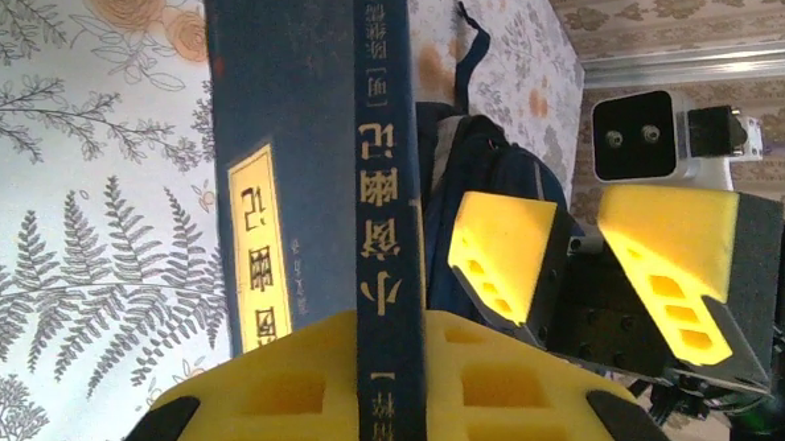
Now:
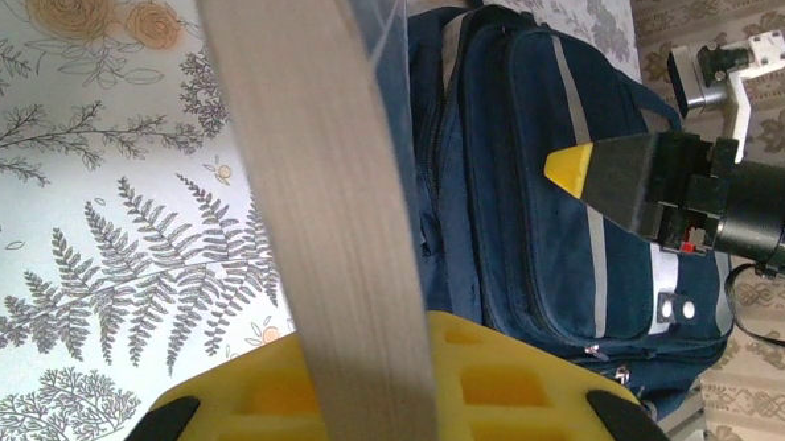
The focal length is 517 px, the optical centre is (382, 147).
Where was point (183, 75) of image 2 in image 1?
[202, 92]
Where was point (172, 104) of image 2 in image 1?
[183, 118]
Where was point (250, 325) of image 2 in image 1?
[182, 362]
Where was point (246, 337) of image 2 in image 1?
[174, 374]
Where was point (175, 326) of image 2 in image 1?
[110, 346]
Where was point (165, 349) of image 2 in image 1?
[93, 368]
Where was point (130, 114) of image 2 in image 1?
[142, 115]
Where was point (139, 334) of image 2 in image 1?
[72, 346]
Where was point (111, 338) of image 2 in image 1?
[43, 343]
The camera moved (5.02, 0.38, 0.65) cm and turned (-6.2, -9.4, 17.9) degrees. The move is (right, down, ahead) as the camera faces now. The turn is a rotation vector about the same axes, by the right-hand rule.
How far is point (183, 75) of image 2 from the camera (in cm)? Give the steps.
In image 1: (202, 92)
Lens distortion: small
Corrected for the turn = (202, 92) rotated by (6.2, 9.4, -17.9) degrees = (274, 83)
Shift in x = 274 − 183 = 91 px
Pixels from centre = 274 − 382 = -108 px
Depth = (focal length × move right − pixels from centre × move ahead) ÷ shift = (517 × 5.02 − (-108) × 0.65) ÷ 91 = (2595.34 − (-70.2)) ÷ 91 = 2665.54 ÷ 91 = 29.3 cm
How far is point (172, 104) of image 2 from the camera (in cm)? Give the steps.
In image 1: (183, 118)
Lens distortion: small
Corrected for the turn = (183, 118) rotated by (6.2, 9.4, -17.9) degrees = (266, 112)
Shift in x = 266 − 172 = 94 px
Pixels from centre = 266 − 382 = -116 px
Depth = (focal length × move right − pixels from centre × move ahead) ÷ shift = (517 × 5.02 − (-116) × 0.65) ÷ 94 = (2595.34 − (-75.4)) ÷ 94 = 2670.74 ÷ 94 = 28.4 cm
